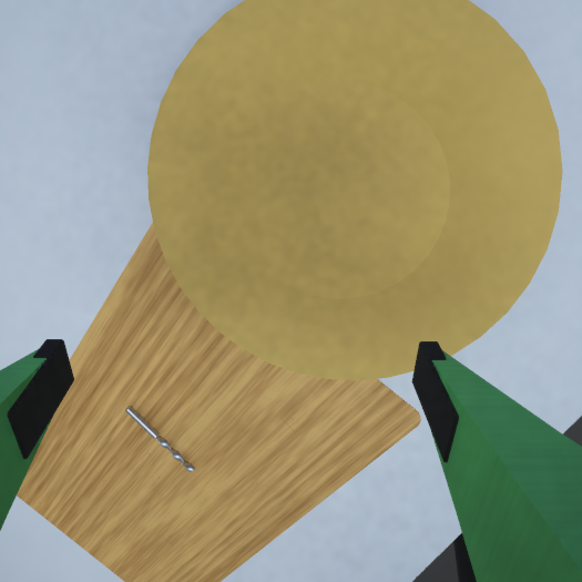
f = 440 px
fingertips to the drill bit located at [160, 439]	236 millimetres
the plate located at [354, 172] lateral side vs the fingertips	Right
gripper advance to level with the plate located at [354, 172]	125 millimetres
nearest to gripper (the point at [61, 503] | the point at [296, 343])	The point at [296, 343]
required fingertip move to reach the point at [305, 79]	Right by 24 millimetres / up by 67 millimetres / forward by 136 millimetres
